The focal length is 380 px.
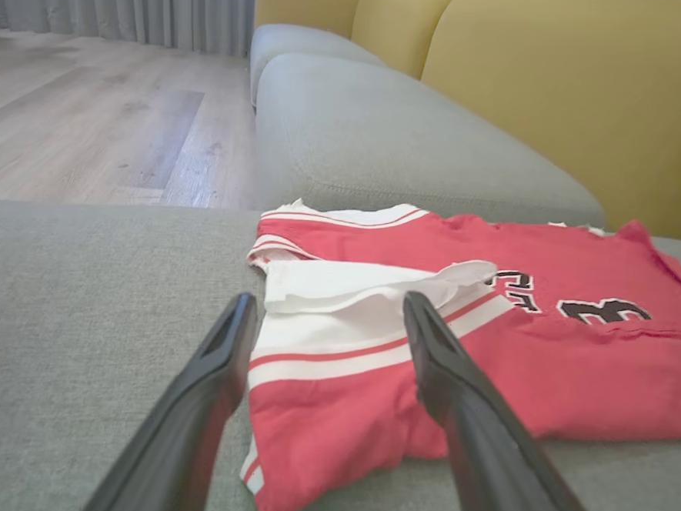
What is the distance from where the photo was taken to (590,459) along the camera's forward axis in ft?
0.551

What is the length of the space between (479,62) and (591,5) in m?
0.352

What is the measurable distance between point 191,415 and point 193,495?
13 mm

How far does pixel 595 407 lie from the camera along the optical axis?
174mm

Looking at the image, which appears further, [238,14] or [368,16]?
[238,14]

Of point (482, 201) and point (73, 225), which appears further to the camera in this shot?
point (482, 201)

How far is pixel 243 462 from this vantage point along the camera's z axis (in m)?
0.140

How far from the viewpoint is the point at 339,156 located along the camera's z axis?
1.808 ft

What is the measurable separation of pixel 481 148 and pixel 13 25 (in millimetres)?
3676

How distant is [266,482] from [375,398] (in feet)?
0.165

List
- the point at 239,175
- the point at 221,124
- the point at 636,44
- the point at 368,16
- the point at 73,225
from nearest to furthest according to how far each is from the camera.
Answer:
the point at 73,225 < the point at 636,44 < the point at 239,175 < the point at 221,124 < the point at 368,16

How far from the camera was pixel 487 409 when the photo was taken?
69 millimetres

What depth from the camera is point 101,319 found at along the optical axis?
7.30 inches

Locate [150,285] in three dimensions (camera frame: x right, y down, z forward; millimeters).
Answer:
(-111, 18, 214)

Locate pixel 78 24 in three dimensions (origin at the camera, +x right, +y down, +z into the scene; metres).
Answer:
(-1.990, -1.762, 2.777)

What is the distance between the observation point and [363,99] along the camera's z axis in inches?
31.84

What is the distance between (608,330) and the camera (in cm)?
24.0

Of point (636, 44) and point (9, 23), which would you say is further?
point (9, 23)

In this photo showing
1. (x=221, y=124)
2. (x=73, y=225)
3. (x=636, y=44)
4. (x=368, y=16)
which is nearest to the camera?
(x=73, y=225)

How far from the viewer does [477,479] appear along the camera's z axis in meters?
0.060

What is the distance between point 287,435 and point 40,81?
7.583ft

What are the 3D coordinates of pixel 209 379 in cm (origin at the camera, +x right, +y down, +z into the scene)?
(-2.6, 2.5, 7.3)

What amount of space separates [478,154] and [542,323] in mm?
482
